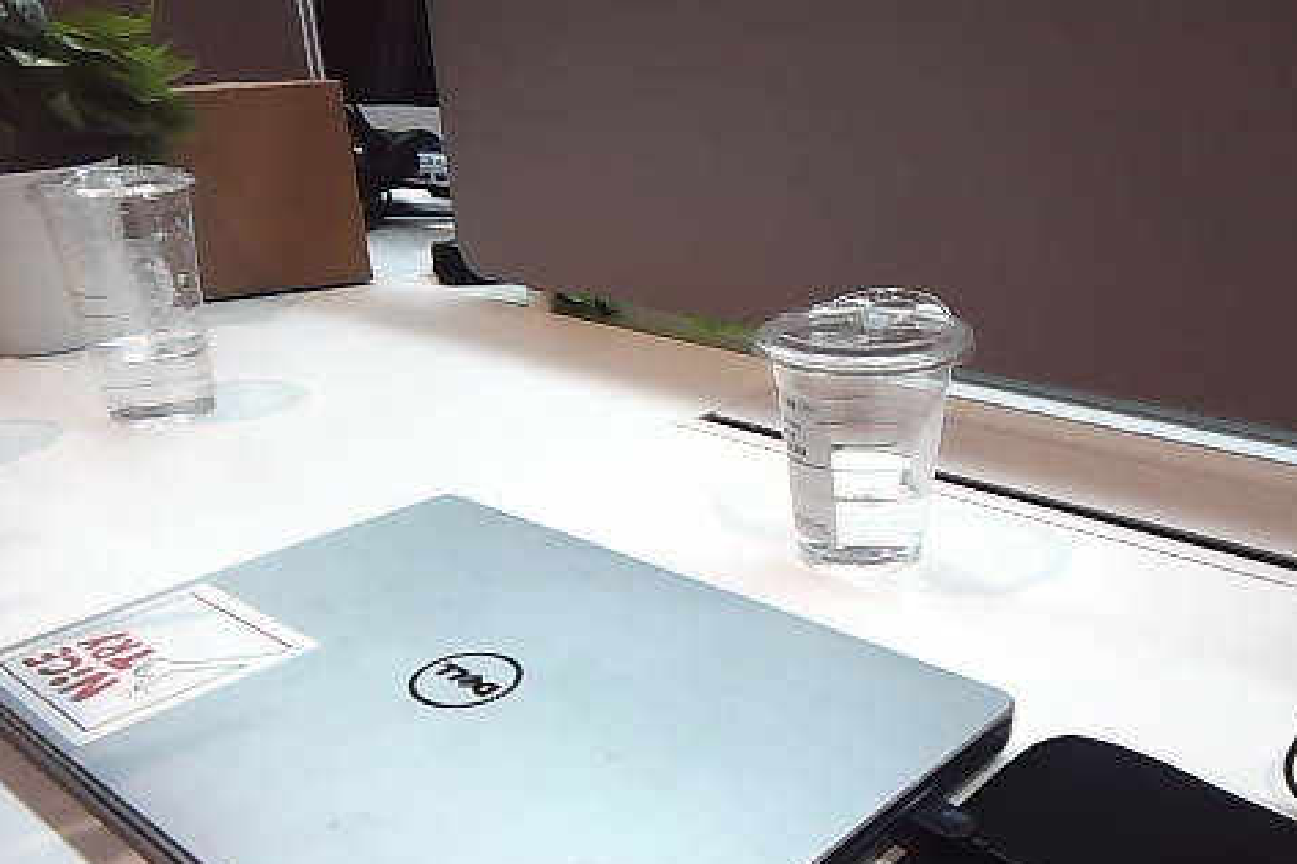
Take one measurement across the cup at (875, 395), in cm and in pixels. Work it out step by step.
Actual size ≈ 12.4 cm
Edge pixels: (853, 295), (912, 560)
Size in pixels = √((912 - 853)² + (560 - 295)²) = 271 px
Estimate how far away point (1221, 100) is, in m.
0.629
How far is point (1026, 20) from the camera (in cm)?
68.1
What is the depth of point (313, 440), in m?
0.761
